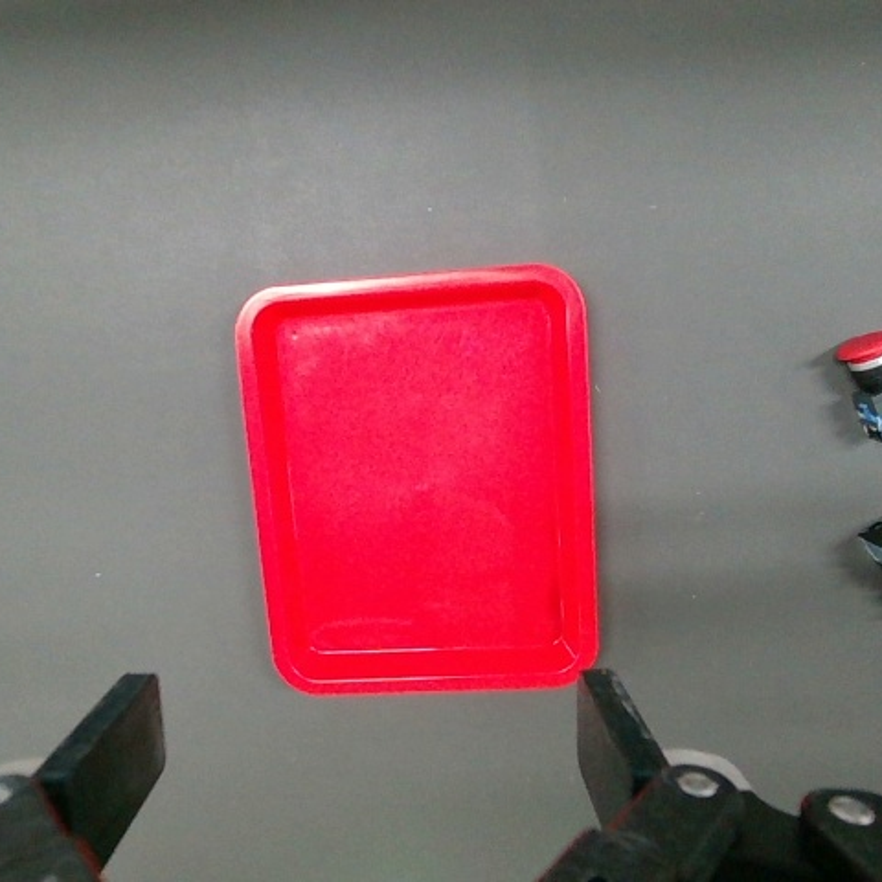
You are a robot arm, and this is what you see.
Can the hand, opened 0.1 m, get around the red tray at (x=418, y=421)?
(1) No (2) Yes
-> 1
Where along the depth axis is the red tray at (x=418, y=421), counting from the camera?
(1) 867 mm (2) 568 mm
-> 2
